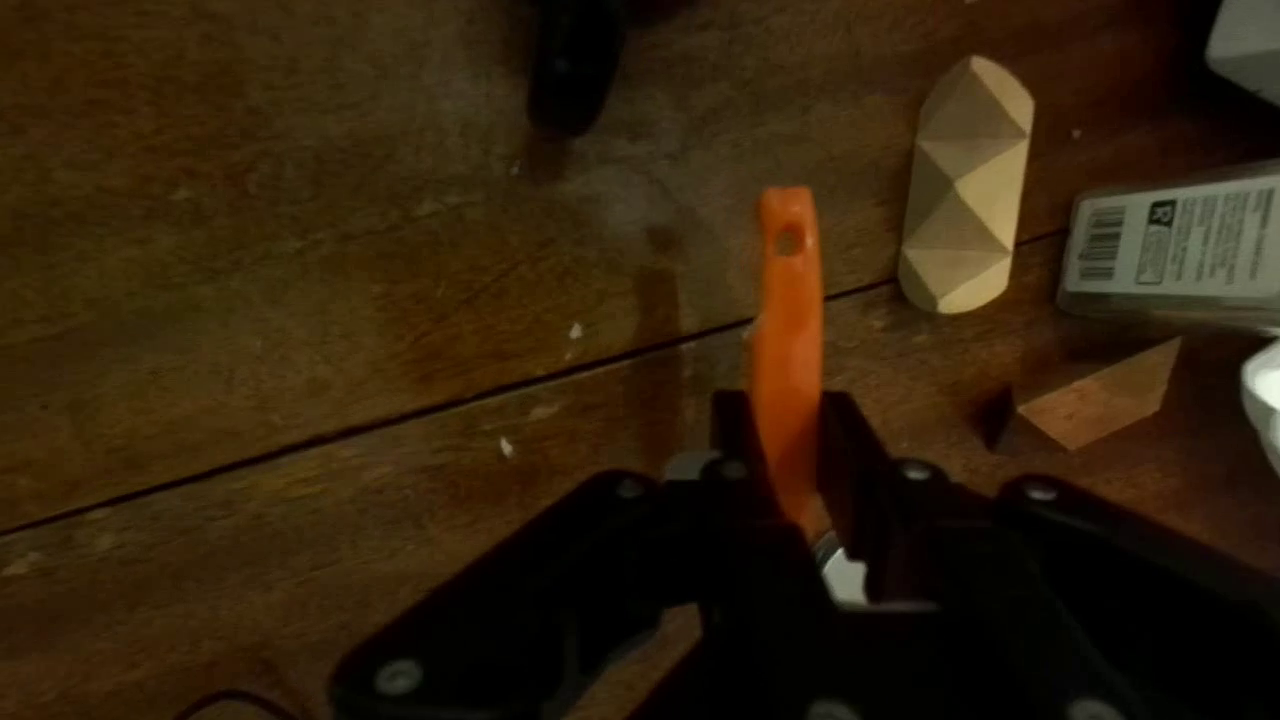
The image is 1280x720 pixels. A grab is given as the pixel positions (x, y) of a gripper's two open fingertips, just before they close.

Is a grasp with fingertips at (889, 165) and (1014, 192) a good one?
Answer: Yes

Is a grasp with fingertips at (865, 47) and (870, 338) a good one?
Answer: No

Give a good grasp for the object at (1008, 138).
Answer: [[868, 183], [1026, 188]]

